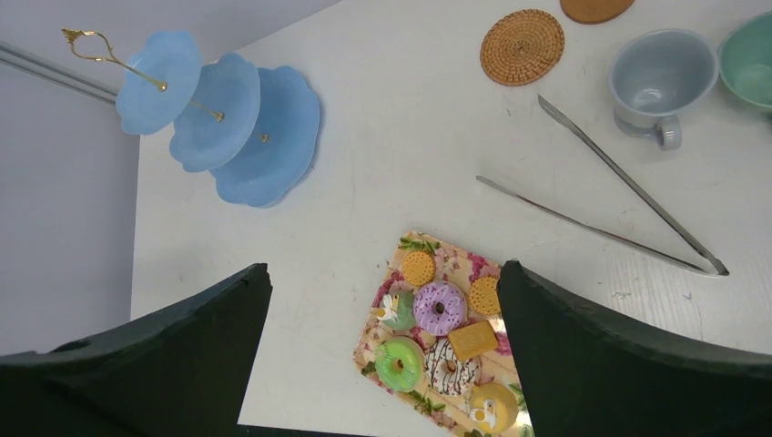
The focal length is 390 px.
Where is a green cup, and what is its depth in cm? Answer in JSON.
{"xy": [748, 59], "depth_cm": 40.2}
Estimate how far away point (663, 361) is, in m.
0.061
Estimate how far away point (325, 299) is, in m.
0.608
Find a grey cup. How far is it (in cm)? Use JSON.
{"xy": [660, 82], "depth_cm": 41.7}
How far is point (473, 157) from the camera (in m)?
0.534
